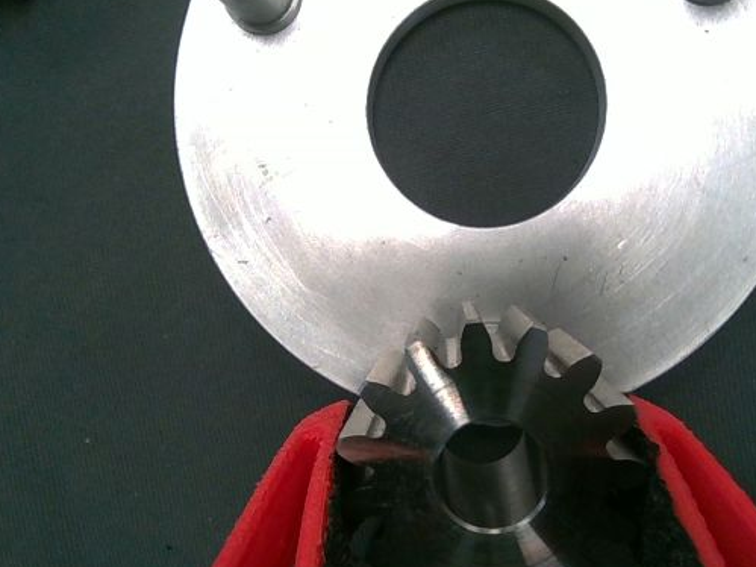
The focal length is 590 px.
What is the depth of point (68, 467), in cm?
14.2
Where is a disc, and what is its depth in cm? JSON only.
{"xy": [640, 264], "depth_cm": 12.4}
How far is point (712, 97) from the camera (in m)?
0.120
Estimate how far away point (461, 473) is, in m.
0.086
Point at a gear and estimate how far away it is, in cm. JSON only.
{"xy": [524, 408], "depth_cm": 7.8}
